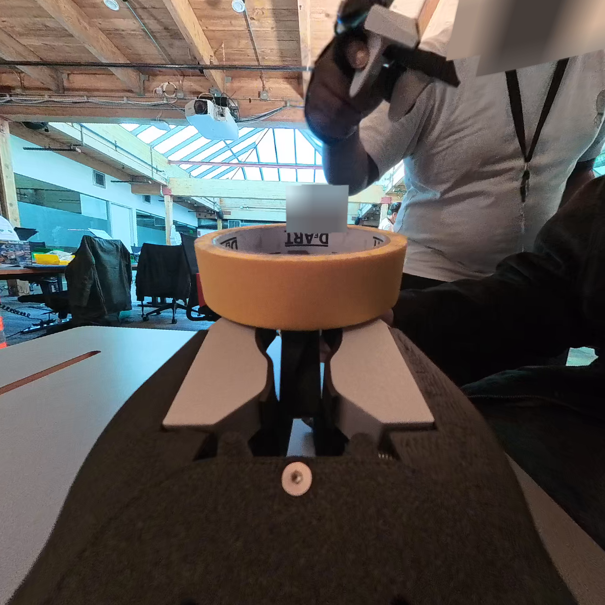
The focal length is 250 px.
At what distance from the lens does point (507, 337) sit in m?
0.326

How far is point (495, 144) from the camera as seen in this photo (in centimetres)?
49.6

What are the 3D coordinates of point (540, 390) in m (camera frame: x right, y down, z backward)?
(0.308, 0.114, -0.329)

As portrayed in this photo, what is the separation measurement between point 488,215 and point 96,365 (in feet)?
2.640

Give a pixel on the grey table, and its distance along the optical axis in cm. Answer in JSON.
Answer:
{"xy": [65, 393], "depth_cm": 32.9}

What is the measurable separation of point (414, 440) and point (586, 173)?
80.9 cm

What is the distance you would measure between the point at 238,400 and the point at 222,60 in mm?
4727

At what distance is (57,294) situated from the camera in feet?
7.156

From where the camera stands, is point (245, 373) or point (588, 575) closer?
point (245, 373)

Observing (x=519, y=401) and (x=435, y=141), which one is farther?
(x=435, y=141)

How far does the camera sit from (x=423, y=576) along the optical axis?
39 millimetres

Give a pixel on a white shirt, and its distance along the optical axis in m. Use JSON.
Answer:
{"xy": [474, 164], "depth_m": 0.524}

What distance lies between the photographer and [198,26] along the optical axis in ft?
9.305

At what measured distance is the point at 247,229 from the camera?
0.448ft

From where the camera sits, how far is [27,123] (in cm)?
446.9

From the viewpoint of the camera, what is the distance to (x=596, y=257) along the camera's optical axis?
0.943 feet

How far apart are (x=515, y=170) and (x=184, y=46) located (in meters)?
4.456

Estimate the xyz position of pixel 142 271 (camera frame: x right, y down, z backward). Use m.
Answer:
(-1.886, -0.365, -2.987)
